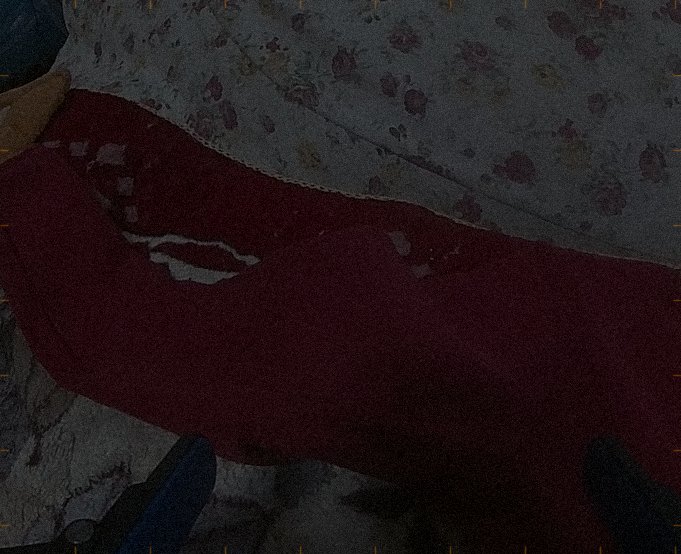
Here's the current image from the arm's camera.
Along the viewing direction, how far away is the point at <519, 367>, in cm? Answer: I'd say 16.6 cm.
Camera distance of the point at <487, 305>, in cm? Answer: Around 21.4 cm.
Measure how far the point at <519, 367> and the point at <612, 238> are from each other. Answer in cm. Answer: About 20.5 cm.
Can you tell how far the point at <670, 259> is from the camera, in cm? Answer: 28.3 cm or so.
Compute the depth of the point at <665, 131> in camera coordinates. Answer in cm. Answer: It's about 25.8 cm away.
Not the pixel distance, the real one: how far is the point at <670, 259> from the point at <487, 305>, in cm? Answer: 20.9 cm or so.
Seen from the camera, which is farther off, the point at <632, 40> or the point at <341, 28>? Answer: My answer is the point at <341, 28>.
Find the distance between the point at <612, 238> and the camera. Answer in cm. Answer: Somewhere near 29.7 cm.
